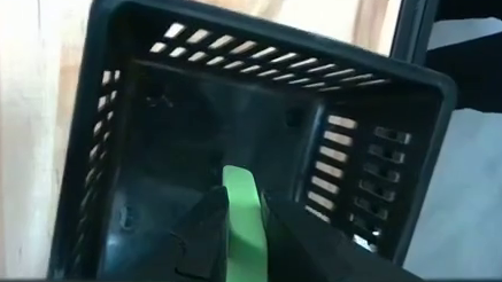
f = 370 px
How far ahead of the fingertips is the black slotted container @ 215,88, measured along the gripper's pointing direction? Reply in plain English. Only counting the approach direction, the black slotted container @ 215,88 is forward of the fingertip plane by 1.9 in.
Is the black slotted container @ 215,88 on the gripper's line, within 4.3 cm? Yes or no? Yes.
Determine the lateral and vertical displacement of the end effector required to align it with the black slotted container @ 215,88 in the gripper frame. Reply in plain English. The alignment correction needed for the black slotted container @ 215,88 in the gripper frame is 0.3 in left and 0.9 in up.
